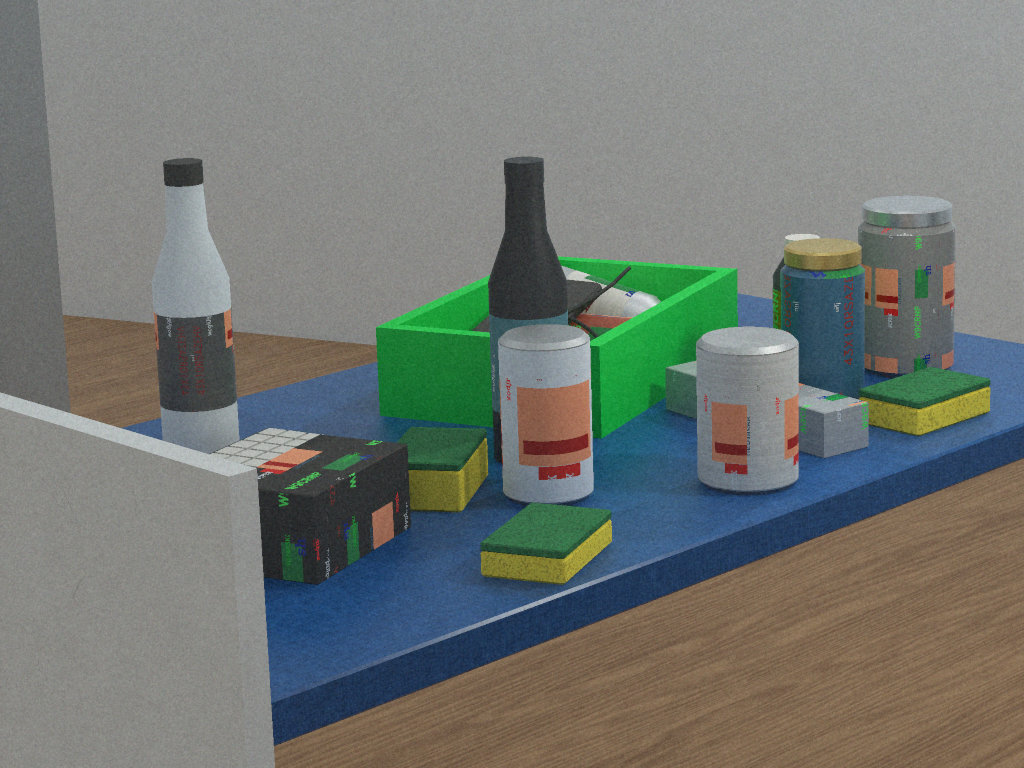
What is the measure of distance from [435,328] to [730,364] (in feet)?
1.06

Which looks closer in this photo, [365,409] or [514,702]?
[365,409]

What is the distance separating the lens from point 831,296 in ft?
6.32

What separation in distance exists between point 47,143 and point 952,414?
54.67 inches

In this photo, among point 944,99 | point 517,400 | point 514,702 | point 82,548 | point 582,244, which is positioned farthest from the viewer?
point 582,244

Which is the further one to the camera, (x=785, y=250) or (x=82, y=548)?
(x=785, y=250)

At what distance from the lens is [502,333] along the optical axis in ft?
6.06

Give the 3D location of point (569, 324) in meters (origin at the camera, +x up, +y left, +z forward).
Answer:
(0.051, -0.049, 2.097)

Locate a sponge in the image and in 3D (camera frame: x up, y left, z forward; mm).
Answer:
(546, 543), at (-105, -23, 1614)

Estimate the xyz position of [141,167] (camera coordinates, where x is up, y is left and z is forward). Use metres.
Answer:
(0.459, 0.786, 5.201)

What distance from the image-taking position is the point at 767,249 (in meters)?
4.58

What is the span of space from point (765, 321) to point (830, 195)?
2238 mm

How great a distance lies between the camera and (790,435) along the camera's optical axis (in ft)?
5.84

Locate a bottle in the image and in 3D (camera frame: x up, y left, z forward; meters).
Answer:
(193,321), at (0.048, 0.244, 1.882)

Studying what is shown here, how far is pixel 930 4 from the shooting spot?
14.169 feet

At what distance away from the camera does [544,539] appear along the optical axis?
63.86 inches

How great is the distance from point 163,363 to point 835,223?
9.039 feet

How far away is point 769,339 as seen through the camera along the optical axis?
1.78m

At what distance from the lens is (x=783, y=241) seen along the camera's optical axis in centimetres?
455.8
